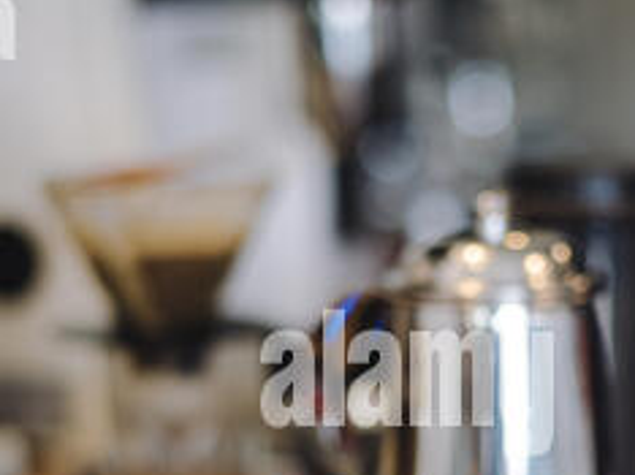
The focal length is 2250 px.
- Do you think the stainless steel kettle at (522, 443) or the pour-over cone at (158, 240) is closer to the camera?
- Should be the stainless steel kettle.
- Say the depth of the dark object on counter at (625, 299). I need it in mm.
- Maybe 1053 mm.
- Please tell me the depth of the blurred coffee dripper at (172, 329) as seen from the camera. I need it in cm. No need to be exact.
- 108 cm.
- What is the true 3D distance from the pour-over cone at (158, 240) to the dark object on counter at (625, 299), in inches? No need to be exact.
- It comes to 9 in.
